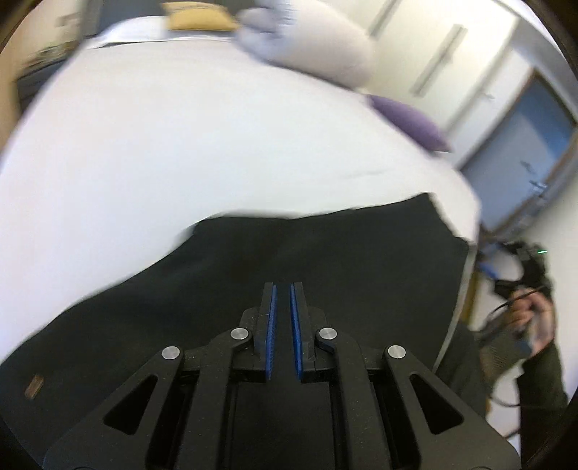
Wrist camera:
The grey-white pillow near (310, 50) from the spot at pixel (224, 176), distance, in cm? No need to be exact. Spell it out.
Seventy-five centimetres
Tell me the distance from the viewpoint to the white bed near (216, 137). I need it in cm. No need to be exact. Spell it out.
Thirty-three centimetres
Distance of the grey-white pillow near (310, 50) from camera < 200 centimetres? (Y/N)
Y
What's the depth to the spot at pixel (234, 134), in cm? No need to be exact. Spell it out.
Thirty-five centimetres
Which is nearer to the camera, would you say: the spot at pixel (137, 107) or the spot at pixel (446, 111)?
The spot at pixel (137, 107)
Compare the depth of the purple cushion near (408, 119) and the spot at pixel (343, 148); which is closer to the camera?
The spot at pixel (343, 148)
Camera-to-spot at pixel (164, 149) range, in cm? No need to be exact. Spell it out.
Twenty-seven centimetres
